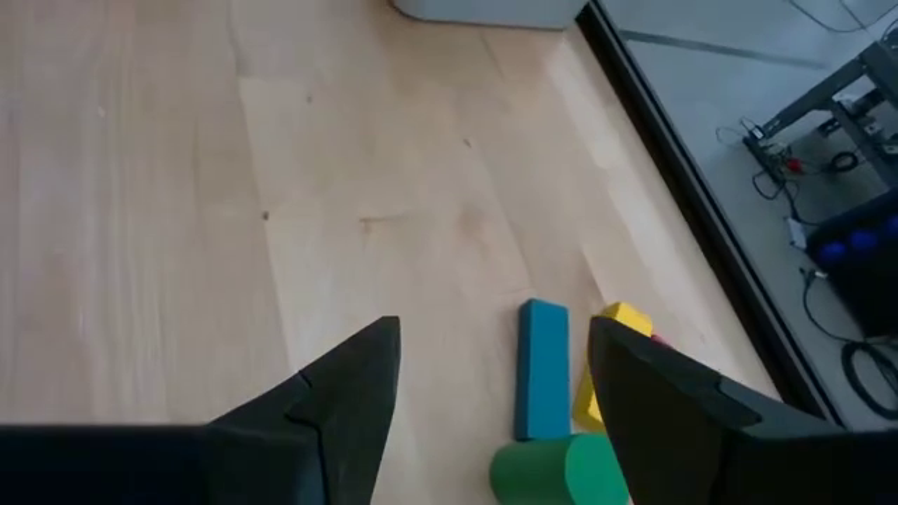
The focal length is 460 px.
On the horizontal axis of the image, the gripper is positioned relative to the blue bar located at (x=543, y=368) on the left.
best vertical move in the frame to get closer to the green cylinder located at (x=561, y=470): down
For the green cylinder located at (x=561, y=470) versus the blue bar located at (x=543, y=368) in the camera frame, the vertical direction is down.
On the horizontal axis of the image, the gripper is positioned relative to the green cylinder located at (x=561, y=470) on the left.
